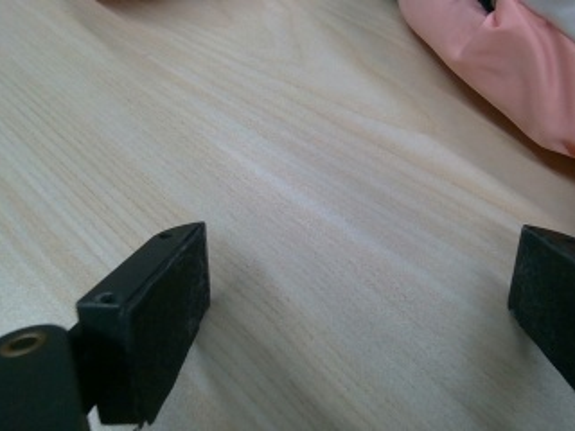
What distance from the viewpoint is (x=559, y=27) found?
0.301 feet

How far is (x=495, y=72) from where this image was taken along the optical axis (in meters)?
0.109

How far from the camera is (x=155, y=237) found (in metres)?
0.083

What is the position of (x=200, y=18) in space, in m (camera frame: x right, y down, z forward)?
(-0.036, -0.082, 0.165)

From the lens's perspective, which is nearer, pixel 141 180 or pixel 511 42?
pixel 511 42

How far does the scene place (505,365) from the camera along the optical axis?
92 mm

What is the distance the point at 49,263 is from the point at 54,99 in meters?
0.066

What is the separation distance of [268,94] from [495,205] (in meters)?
0.085

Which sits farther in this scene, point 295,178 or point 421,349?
point 295,178

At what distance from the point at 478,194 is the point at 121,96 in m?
0.128

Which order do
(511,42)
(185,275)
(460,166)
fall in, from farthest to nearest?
1. (460,166)
2. (511,42)
3. (185,275)

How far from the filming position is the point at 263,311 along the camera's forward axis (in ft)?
0.340

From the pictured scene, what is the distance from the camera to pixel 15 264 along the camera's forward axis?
116mm

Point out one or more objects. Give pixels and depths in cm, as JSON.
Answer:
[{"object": "mitten", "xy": [570, 81], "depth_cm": 9.3}]

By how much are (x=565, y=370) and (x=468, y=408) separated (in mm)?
28

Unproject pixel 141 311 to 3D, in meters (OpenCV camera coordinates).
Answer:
(-0.023, 0.015, 0.063)

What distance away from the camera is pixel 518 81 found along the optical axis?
0.103m

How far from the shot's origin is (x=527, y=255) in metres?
0.078
